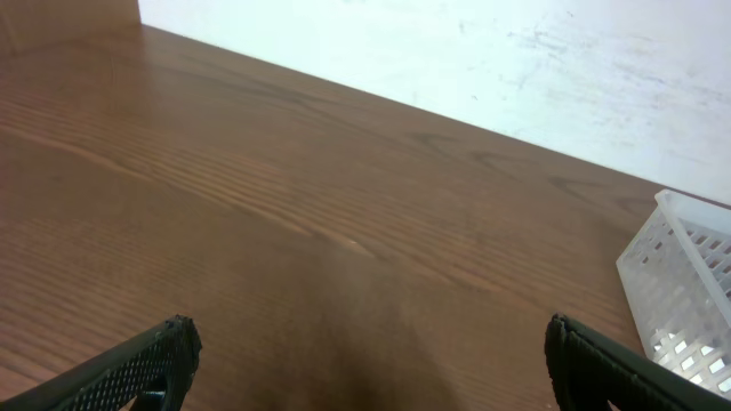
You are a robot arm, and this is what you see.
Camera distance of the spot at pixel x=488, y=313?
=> It's roughly 31cm from the lens.
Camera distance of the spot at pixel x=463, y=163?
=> It's roughly 50cm from the lens.
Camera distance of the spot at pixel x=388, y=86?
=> It's roughly 60cm from the lens.
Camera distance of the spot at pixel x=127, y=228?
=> It's roughly 30cm from the lens.
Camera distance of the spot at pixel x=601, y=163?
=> It's roughly 58cm from the lens.
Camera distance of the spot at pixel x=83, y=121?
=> It's roughly 40cm from the lens.
